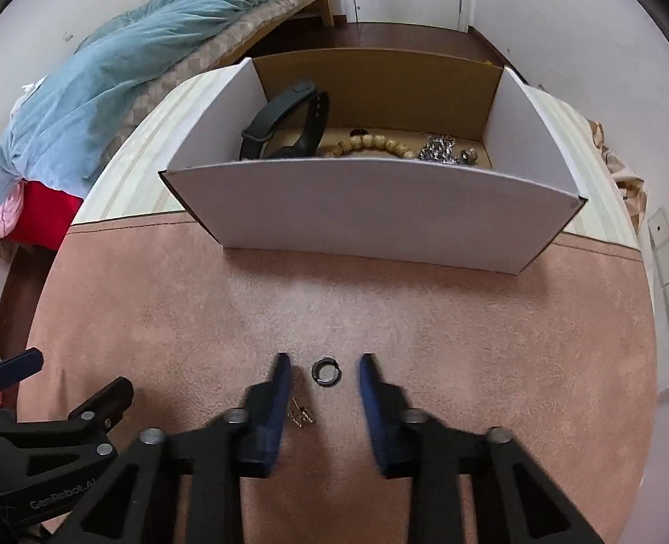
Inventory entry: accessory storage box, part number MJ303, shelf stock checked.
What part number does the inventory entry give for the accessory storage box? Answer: The part number given is MJ303.
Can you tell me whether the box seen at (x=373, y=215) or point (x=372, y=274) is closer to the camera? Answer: the box seen at (x=373, y=215)
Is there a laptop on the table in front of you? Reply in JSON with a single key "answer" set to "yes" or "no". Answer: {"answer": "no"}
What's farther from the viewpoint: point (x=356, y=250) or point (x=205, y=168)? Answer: point (x=356, y=250)
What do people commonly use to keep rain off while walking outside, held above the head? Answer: An umbrella
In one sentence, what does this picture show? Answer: It shows black gripper fingers on either side of a small dark ring on a brownish-pink surface, with an open box of accessories behind it.
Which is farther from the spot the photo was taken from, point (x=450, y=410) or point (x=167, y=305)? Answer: point (x=167, y=305)
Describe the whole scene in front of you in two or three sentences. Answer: An open box, white on the outside and brown inside, sits on a brownish-pink surface and holds a black wristband, a beaded bracelet and some silvery metal pieces. In front of it, a small dark ring and a little metallic item lie near the black gripper fingers. Behind the table are a bed with light blue bedding, a dark floor and white walls.
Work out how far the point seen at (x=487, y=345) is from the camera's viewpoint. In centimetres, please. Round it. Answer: 12 centimeters
